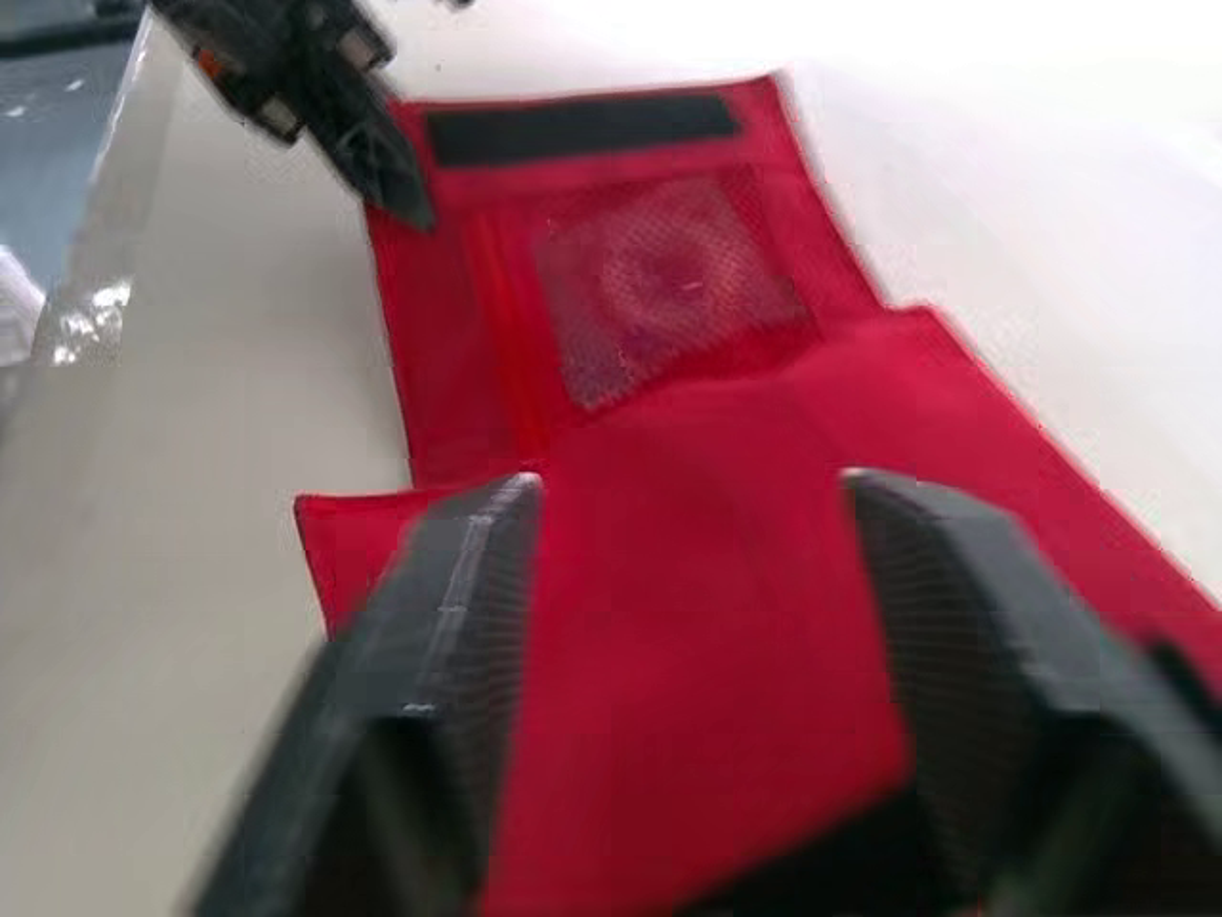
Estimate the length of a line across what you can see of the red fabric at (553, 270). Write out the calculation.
Actual size ≈ 18.7 cm
Edges: (382, 303), (829, 217)
Size in pixels = √((829 − 382)² + (303 − 217)²) = 455 px
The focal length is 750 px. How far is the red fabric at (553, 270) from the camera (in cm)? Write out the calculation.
Depth = focal length × actual size / size in pixels = 750 × 18.7 / 455 = 30.8 cm
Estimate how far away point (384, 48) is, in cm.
29.7
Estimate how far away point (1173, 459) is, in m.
0.251
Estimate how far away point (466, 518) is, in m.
0.077
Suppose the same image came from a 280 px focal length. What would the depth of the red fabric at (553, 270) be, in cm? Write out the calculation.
Depth = focal length × actual size / size in pixels = 280 × 18.7 / 455 = 11.5 cm
